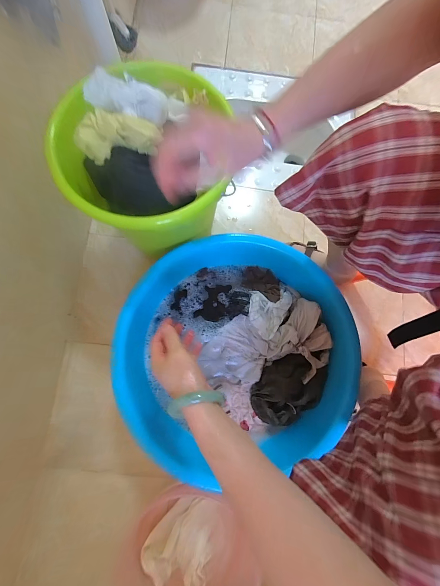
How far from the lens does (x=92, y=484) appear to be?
58.2 cm

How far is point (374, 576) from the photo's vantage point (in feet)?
0.538

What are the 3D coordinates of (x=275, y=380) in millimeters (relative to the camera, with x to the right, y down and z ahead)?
(122, 191, 522)

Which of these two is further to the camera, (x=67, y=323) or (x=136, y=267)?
(x=136, y=267)

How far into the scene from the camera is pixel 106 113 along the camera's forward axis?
368 mm

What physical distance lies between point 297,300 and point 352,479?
13.67 inches

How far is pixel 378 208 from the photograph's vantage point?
0.270 meters

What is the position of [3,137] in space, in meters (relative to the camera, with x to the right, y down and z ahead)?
(-0.446, -0.320, 0.494)

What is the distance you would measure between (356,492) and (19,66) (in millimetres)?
856

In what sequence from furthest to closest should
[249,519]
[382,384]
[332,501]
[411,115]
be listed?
[382,384]
[332,501]
[411,115]
[249,519]

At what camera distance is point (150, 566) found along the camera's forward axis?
0.530 meters

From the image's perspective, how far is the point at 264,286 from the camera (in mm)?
586

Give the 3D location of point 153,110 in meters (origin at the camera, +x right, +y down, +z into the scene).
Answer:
(-0.109, -0.301, 0.394)

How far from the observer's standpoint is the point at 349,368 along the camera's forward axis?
0.505 meters

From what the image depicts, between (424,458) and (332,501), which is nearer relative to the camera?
(424,458)

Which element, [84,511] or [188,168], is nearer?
[188,168]

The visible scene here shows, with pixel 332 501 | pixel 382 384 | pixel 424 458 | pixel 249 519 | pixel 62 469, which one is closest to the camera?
pixel 249 519

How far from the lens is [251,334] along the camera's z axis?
0.576 metres

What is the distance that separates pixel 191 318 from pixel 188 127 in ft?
1.364

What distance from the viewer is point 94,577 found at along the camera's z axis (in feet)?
1.877

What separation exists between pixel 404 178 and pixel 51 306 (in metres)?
0.728

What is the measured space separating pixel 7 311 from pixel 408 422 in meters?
0.778

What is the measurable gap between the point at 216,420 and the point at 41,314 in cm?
55.4
